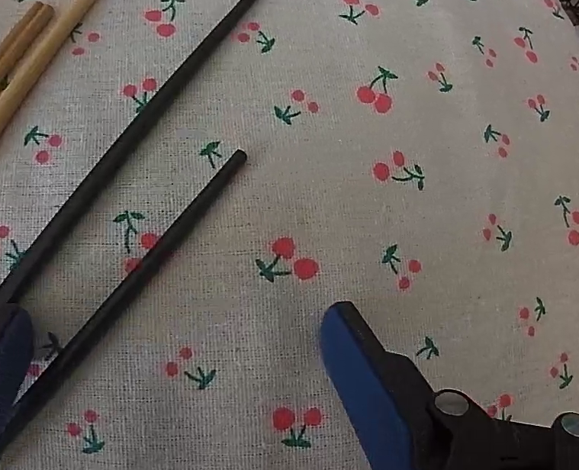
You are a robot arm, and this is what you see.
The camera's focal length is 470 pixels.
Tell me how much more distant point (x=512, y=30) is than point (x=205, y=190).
4.6 cm more distance.

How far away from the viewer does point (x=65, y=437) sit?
10.4 cm or so.

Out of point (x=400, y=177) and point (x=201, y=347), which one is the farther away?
I'd go with point (x=400, y=177).

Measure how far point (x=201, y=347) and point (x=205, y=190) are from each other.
Approximately 4.3 cm.

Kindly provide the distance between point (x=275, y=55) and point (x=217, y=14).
Best guess: 2.5 cm.

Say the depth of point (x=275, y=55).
Looks like 14.5 cm.

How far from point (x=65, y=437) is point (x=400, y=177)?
roughly 12.1 cm

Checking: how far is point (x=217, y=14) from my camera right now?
Depth: 14.4 cm.

